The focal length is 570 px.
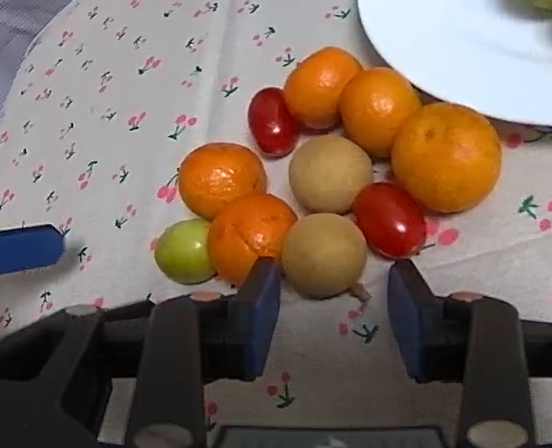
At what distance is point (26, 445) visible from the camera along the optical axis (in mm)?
58

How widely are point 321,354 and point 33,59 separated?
0.390m

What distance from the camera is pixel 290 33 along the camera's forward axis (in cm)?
26.7

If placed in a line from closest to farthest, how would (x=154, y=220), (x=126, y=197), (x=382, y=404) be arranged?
(x=382, y=404) → (x=154, y=220) → (x=126, y=197)

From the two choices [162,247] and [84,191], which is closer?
[162,247]

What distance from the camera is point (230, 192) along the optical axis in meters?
0.209

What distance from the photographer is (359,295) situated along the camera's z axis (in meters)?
0.180

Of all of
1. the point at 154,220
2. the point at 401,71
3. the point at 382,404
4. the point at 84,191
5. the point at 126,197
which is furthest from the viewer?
the point at 84,191

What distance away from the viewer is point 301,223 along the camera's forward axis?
0.587 feet

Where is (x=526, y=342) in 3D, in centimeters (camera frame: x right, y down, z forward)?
(4.2, 2.1, 8.9)

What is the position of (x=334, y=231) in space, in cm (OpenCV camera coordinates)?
(1.8, 0.2, 17.3)

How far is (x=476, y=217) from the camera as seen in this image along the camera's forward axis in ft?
0.559

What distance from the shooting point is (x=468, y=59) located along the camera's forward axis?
188 millimetres

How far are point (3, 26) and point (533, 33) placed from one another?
62.9 centimetres

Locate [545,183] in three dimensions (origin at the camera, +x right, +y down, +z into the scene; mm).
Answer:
(83, -11, 162)

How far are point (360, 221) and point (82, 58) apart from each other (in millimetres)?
296

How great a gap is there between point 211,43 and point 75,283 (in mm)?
147

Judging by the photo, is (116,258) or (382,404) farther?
(116,258)

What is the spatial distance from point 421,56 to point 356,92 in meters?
0.032

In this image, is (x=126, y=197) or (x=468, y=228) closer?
(x=468, y=228)

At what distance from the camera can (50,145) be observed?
0.347 metres

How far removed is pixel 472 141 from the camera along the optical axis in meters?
0.157

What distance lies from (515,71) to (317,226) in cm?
8.5
